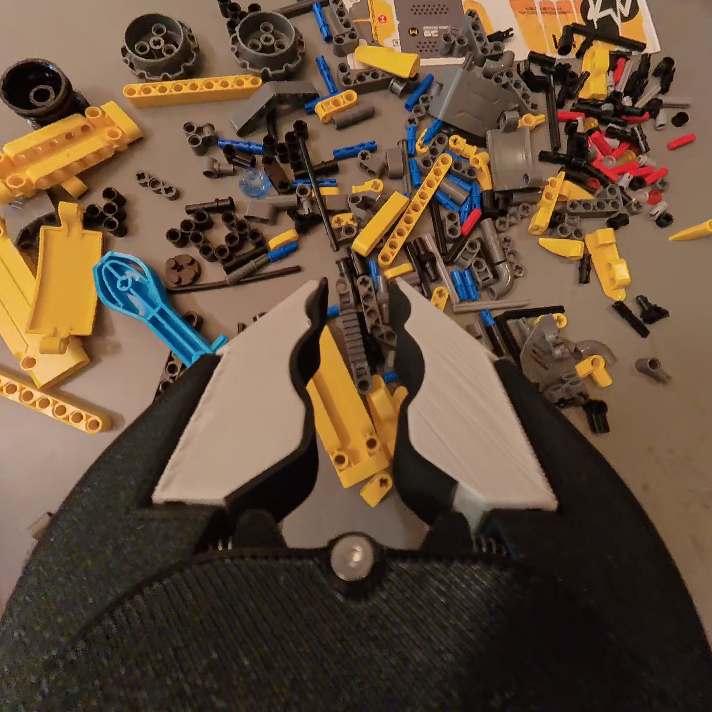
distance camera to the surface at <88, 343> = 0.18 meters.
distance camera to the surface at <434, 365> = 0.09 meters.
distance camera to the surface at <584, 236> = 0.19 meters.
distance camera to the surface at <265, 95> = 0.18 meters.
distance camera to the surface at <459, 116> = 0.19 meters.
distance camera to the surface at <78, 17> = 0.19 meters.
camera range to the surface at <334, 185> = 0.19 meters.
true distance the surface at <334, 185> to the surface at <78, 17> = 0.18 meters.
